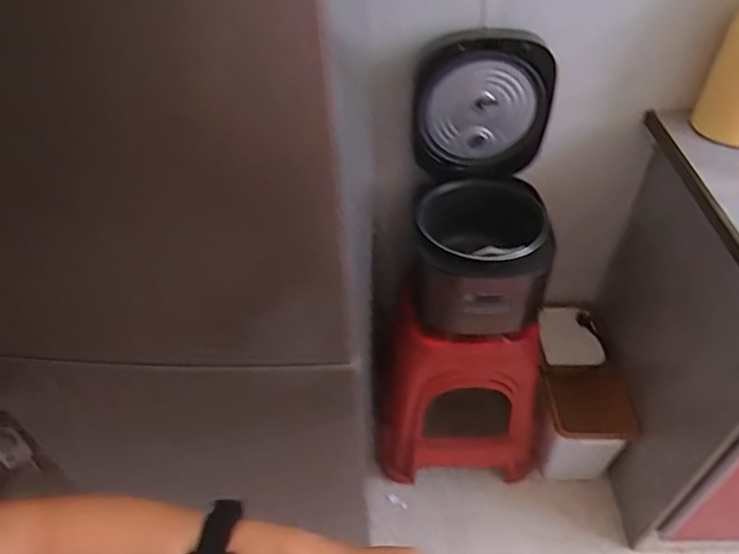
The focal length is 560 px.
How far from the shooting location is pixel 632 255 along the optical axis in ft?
3.876

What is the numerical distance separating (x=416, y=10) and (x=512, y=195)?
1.330ft

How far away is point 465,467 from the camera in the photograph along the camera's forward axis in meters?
1.355

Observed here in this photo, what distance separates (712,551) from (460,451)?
60.4 cm

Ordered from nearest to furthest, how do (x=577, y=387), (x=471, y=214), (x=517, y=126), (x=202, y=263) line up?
(x=202, y=263) < (x=517, y=126) < (x=471, y=214) < (x=577, y=387)

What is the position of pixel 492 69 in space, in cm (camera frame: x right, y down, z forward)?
(20.4, -34.4, 92.5)

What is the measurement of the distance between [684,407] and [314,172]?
2.676 feet

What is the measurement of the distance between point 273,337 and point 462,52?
57.0 centimetres

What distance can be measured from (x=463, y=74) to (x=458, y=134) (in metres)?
0.125

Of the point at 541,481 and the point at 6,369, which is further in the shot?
the point at 541,481

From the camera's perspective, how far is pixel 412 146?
110.5cm

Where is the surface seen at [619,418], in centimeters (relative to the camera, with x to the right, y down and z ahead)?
(54.8, 31.0, 122.4)

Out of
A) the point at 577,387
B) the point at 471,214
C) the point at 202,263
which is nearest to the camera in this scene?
the point at 202,263

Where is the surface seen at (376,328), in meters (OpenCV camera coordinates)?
(0.013, 0.104, 1.128)

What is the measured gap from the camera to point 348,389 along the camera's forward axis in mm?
1186

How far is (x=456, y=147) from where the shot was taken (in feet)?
3.450

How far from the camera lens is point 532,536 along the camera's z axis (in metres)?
1.283

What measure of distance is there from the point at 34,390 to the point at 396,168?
2.643ft

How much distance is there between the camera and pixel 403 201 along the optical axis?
1189 millimetres

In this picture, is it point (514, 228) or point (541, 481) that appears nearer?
point (514, 228)

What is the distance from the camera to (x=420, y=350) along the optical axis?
3.587 ft

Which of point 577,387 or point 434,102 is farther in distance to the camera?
point 577,387

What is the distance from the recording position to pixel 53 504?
1.201 feet
